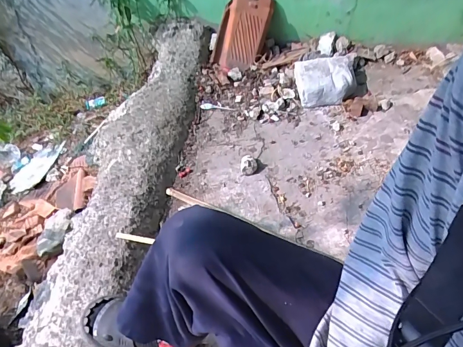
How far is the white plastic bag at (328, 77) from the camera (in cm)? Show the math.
Endpoints: (295, 85), (355, 77)
Actual size: about 24.1 cm
Size in pixels = sqrt((355 - 295)^2 + (85 - 77)^2) = 61 px
Focal length: about 360 px
Depth = focal length * actual size / size in pixels = 360 * 24.1 / 61 = 142.2 cm
